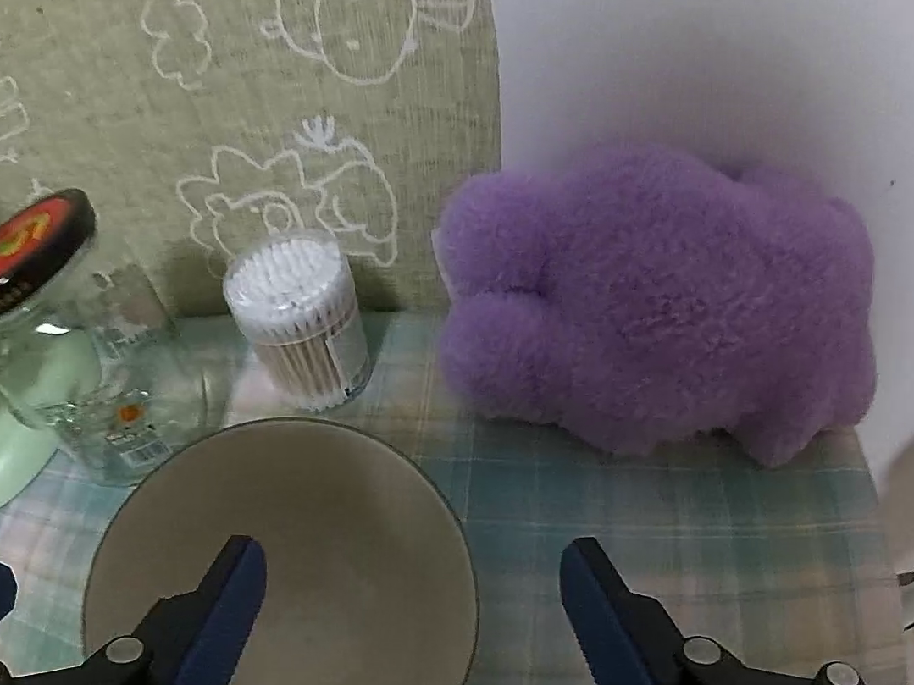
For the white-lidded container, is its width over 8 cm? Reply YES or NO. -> NO
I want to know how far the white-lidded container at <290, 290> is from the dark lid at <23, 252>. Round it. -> 11 cm
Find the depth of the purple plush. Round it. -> 18 cm
